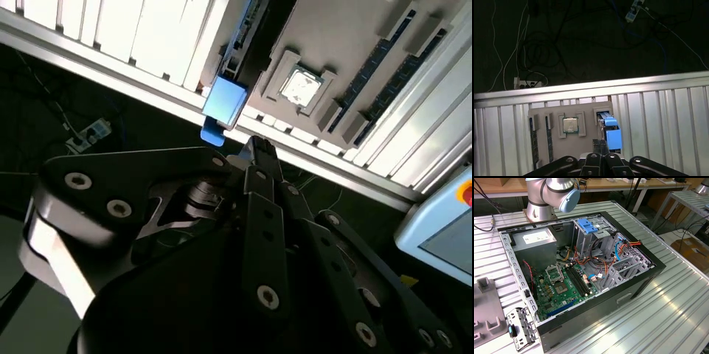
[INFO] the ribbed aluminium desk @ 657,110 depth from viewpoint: 359 millimetres.
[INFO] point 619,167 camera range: 94 millimetres.
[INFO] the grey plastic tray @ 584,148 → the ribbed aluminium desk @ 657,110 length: 202 millimetres.
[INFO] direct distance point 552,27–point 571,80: 478 millimetres.
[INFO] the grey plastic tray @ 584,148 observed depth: 349 millimetres.
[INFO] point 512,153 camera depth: 356 millimetres.
